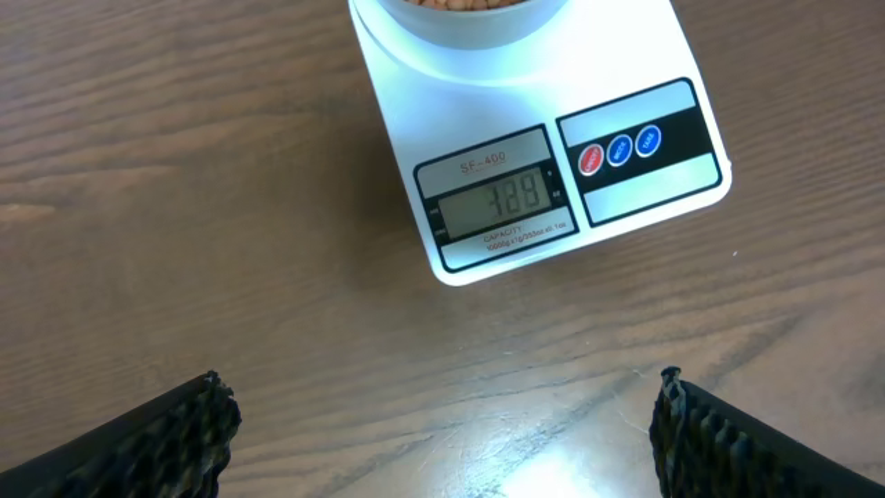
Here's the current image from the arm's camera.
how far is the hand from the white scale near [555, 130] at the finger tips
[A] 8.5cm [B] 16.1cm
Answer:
[B]
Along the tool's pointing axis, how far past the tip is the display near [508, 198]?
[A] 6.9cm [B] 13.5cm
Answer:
[B]
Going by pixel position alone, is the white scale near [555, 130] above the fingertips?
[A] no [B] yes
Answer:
[B]
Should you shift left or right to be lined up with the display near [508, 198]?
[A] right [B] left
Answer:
[A]
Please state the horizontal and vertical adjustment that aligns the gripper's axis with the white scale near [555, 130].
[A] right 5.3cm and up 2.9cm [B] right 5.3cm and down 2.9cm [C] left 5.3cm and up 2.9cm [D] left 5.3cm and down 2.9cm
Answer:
[A]
